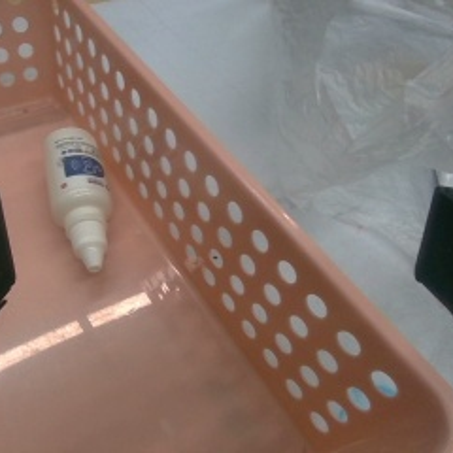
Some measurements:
Planning a pinch grasp on the white dropper bottle: how wide is it? (Unit: centimetres) Just the number.
2.7
Estimate the distance between the camera and the white dropper bottle. (Unit: centimetres) Just the number.
20.2
